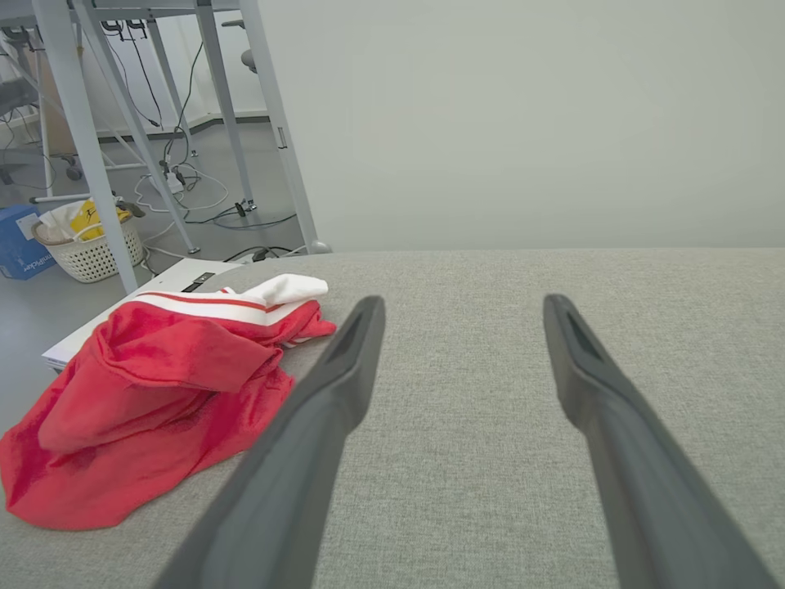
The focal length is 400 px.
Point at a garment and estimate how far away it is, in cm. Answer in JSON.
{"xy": [153, 401], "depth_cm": 22.0}
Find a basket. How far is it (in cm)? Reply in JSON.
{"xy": [88, 249], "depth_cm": 112.9}
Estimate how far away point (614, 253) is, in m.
0.451
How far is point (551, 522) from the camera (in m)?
0.211
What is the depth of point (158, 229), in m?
1.456
